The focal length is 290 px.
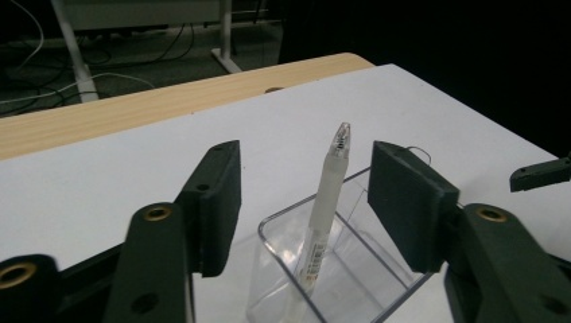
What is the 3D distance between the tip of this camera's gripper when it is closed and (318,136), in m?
0.25

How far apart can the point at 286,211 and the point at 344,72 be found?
0.44 m

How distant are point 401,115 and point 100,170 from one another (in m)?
0.38

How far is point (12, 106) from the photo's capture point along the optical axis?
4.094 ft

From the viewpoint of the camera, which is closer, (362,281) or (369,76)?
(362,281)

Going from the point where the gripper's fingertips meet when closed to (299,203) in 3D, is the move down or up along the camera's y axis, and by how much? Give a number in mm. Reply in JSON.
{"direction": "down", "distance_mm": 19}

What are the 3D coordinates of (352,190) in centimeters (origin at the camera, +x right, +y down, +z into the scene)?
(4.0, 1.7, 17.7)

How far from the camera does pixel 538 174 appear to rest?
0.23 m

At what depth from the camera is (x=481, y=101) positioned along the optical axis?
2.143ft

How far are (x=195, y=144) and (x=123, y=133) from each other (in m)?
0.08

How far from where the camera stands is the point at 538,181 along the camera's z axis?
0.23 meters

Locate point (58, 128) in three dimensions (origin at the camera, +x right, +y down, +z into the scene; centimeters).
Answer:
(-25.2, -3.7, 32.1)

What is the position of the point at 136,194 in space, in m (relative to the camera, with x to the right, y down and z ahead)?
(-0.130, 0.029, 0.254)

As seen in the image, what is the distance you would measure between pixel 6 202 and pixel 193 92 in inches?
9.55

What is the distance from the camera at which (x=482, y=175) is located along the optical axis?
1.165 ft

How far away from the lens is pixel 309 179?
0.30m

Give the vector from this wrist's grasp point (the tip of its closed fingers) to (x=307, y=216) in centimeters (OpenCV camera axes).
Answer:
(0.2, 2.7, 4.4)

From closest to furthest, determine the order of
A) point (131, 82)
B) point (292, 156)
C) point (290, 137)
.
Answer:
1. point (292, 156)
2. point (290, 137)
3. point (131, 82)

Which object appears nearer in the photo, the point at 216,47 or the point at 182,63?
the point at 182,63

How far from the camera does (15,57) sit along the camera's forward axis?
1520 millimetres

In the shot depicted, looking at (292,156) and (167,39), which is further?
(167,39)

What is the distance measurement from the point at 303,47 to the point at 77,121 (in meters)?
1.10

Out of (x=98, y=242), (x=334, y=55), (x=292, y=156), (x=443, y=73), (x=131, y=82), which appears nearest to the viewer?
(x=98, y=242)

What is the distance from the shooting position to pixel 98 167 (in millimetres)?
269

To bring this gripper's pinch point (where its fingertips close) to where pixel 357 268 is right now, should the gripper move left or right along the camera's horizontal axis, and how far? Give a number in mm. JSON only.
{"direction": "right", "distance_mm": 48}

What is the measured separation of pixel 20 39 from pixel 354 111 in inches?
81.52

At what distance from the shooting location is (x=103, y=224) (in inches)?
9.04
